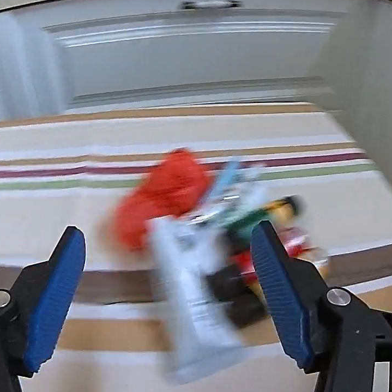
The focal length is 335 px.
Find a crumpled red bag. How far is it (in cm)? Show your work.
Pixel: (173, 185)
Edge pixels: (113, 238), (202, 163)
Size in pixels = √((202 − 113)² + (238 − 163)²) = 116 px
Actual size ≈ 9.0 cm
Depth = focal length × actual size / size in pixels = 335 × 9.0 / 116 = 26.0 cm
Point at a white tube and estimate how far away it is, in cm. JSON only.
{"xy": [190, 307], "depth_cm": 17.0}
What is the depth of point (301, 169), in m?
0.302
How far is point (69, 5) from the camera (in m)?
0.586
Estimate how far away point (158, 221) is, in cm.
20.2
